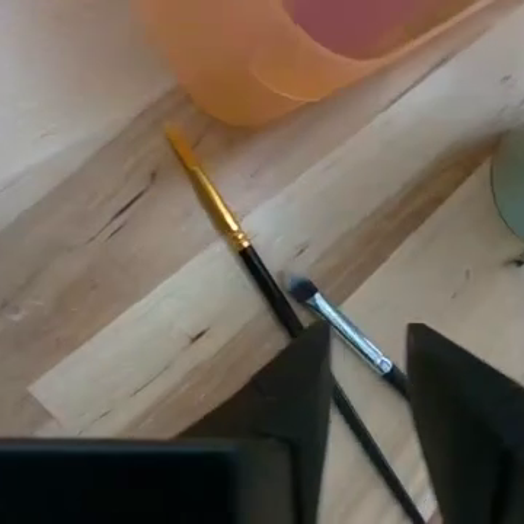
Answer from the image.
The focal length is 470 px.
**Question:** Someone behind the camera is looking at the silver-ferruled brush near column 342, row 328. Which way should they turn their head to see the gold-ferruled brush near column 211, row 197, right or left?
[A] left
[B] right
**Answer:** [A]

**Question:** If a text caption were centered exactly between the gold-ferruled brush near column 211, row 197 and the silver-ferruled brush near column 342, row 328, on which side of the caption would the silver-ferruled brush near column 342, row 328 be: left or right?
[A] left
[B] right
**Answer:** [B]

**Question:** Rotating the picture 90 degrees counterclockwise, which would sit farther right, the gold-ferruled brush near column 211, row 197 or the silver-ferruled brush near column 342, row 328?
[A] the gold-ferruled brush
[B] the silver-ferruled brush
**Answer:** [B]

**Question:** In OpenGL-style texture coordinates with v = 0 at the bottom of the image, which has the greater v, the gold-ferruled brush near column 211, row 197 or the silver-ferruled brush near column 342, row 328?
[A] the silver-ferruled brush
[B] the gold-ferruled brush
**Answer:** [B]

